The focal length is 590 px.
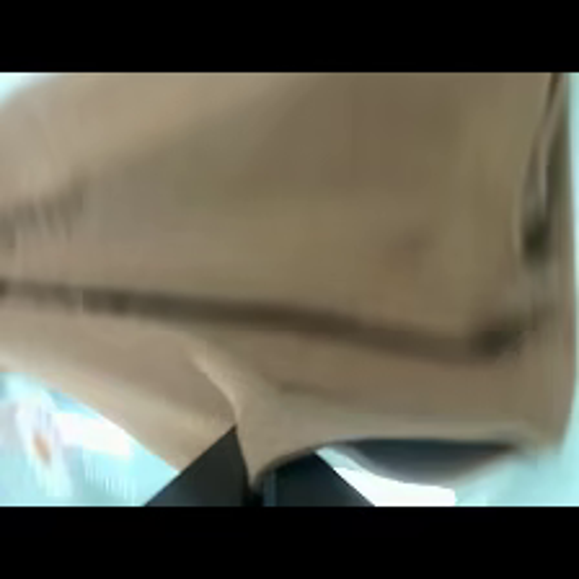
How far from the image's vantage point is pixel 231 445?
0.168 meters

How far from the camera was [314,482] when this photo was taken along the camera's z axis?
14.3cm
